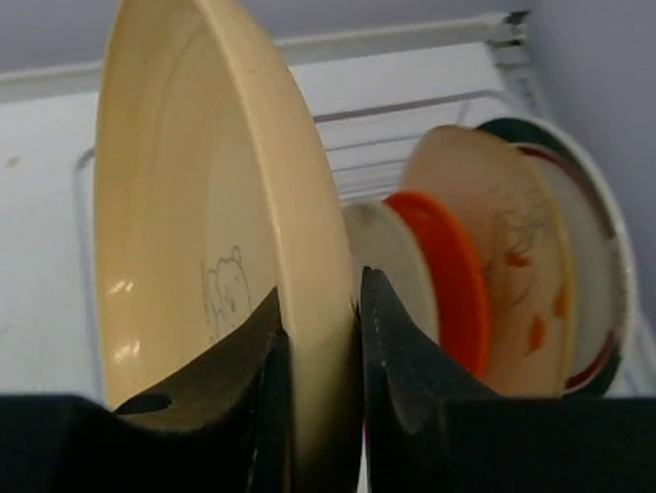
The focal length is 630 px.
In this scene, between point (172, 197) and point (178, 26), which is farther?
point (172, 197)

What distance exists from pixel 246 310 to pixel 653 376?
0.450 m

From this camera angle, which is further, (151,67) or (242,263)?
(151,67)

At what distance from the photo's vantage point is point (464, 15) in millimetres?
614

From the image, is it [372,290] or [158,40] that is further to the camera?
[158,40]

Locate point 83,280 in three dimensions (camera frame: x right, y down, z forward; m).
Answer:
(-0.182, 0.025, 0.478)

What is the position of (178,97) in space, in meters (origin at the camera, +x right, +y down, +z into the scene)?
(-0.050, -0.050, 0.210)

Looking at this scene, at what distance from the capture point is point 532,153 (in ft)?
1.192

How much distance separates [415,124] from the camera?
0.569 metres

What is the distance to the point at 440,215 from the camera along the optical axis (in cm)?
38.0

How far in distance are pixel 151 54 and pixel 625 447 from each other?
208 millimetres

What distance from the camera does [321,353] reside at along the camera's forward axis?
4.05 inches

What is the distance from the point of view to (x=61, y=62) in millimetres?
544

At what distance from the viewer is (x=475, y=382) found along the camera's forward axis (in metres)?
0.084

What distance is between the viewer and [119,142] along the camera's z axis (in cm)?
24.8

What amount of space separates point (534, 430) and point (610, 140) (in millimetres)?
578

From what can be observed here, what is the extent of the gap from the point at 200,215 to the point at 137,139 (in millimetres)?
52

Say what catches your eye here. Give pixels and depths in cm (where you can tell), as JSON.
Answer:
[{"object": "plain peach plate", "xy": [205, 232], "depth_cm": 21.3}, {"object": "small beige plate", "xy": [386, 256]}]
